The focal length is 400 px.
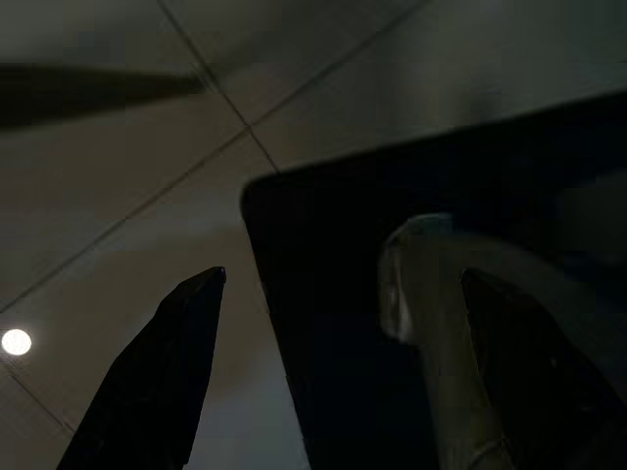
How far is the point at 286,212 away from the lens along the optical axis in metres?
0.65

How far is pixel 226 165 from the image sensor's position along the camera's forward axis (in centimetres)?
65.1

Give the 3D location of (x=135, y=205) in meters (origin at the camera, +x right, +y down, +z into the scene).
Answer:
(-0.303, -0.048, 0.664)

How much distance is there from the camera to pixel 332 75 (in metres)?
0.62

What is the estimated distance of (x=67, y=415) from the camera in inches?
28.11

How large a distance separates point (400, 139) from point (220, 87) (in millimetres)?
297

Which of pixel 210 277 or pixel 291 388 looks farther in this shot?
pixel 291 388

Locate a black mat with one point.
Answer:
[323, 352]

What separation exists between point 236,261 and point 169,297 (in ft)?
1.93

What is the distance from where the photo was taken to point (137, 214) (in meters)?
0.67

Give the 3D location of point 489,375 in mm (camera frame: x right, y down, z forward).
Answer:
(42, 35, 98)

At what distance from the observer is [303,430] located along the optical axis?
0.70 m

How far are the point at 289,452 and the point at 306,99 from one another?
0.62 metres

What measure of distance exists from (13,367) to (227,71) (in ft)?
2.10

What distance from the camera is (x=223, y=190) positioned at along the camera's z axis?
25.83 inches

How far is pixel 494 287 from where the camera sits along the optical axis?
0.316ft

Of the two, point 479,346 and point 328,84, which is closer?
point 479,346
